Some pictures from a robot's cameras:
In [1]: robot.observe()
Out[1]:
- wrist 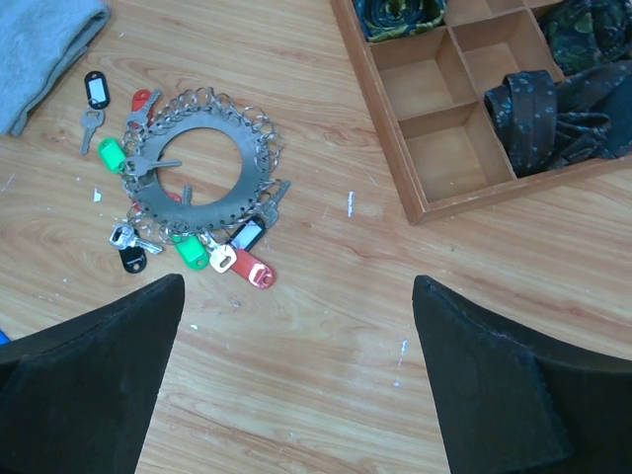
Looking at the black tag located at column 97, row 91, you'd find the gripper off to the right in this shot.
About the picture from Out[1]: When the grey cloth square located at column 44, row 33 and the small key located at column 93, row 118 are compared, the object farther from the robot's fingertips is the grey cloth square.
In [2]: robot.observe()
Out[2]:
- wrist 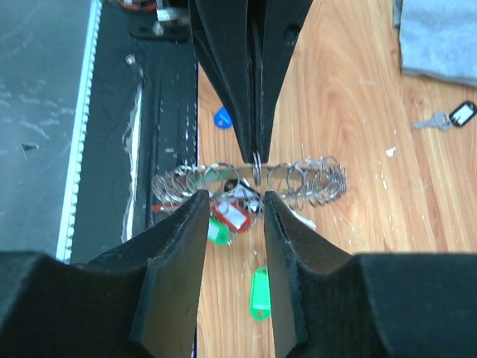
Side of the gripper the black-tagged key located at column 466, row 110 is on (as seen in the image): right
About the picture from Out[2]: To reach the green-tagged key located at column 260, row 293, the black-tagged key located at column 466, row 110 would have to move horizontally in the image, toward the left.
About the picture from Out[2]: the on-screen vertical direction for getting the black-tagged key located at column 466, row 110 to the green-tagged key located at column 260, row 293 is down
